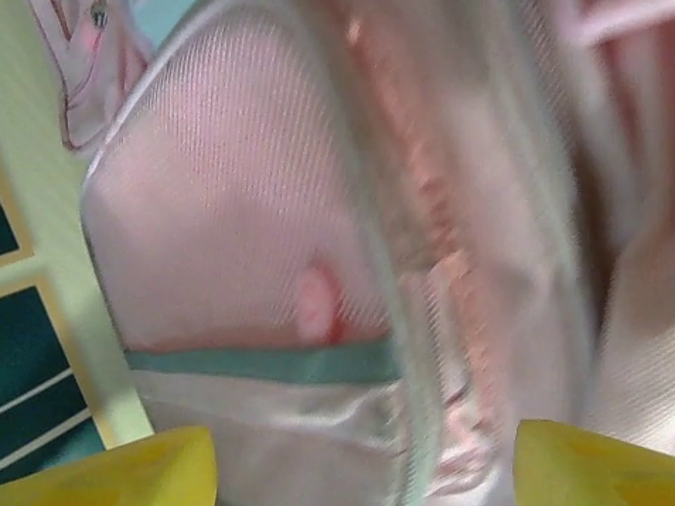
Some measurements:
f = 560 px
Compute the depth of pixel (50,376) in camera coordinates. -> About 64.2cm.
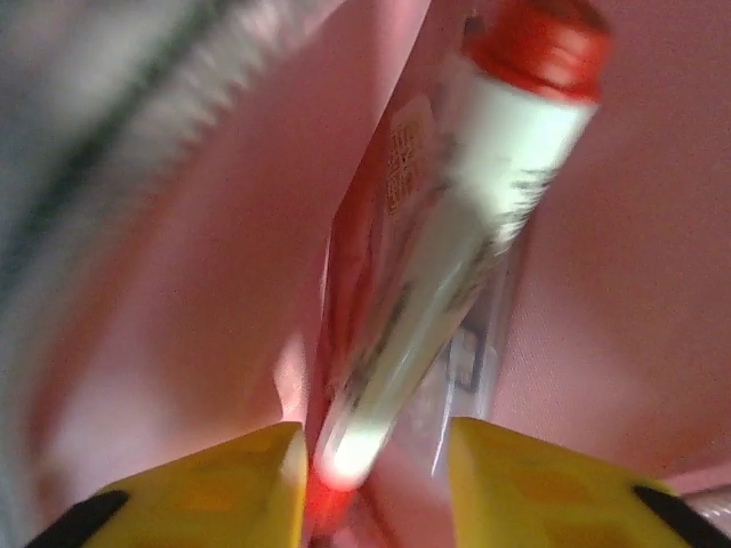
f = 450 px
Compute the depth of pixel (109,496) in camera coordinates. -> About 6.4cm.
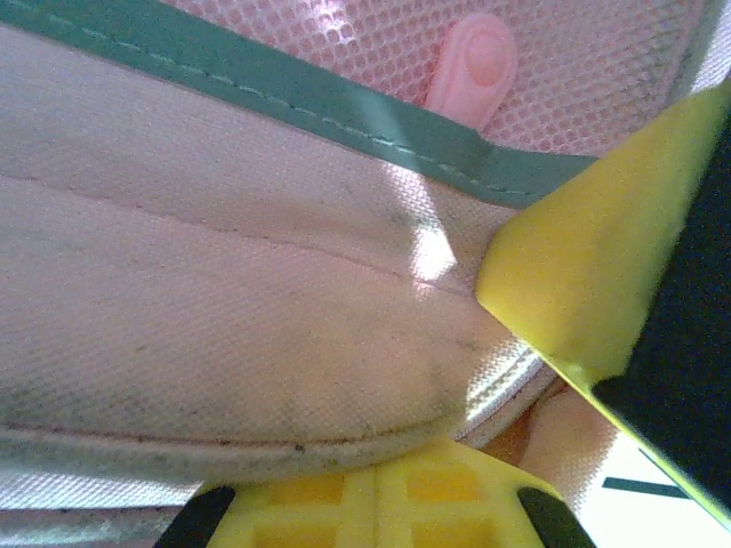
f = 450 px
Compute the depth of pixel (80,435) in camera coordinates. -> About 6.2cm.
